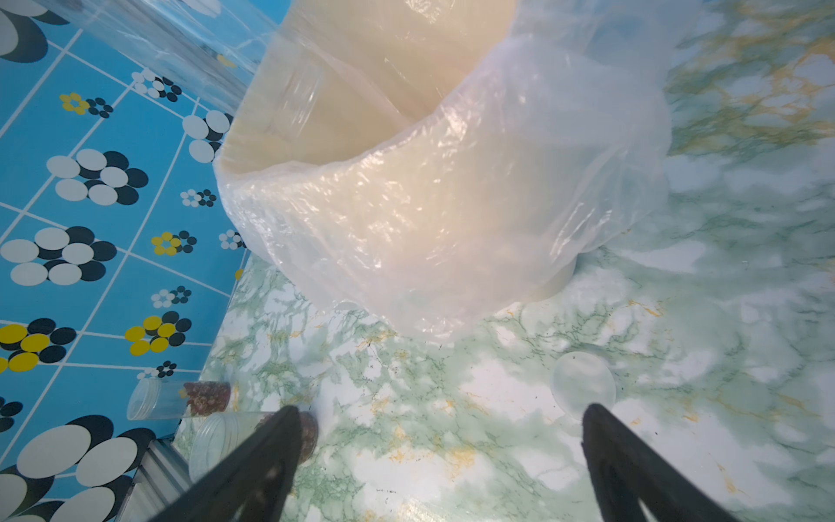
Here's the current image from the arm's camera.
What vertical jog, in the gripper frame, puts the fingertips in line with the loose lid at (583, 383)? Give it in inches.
down by 5.3 in
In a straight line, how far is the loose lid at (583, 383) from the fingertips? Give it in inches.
9.3 in
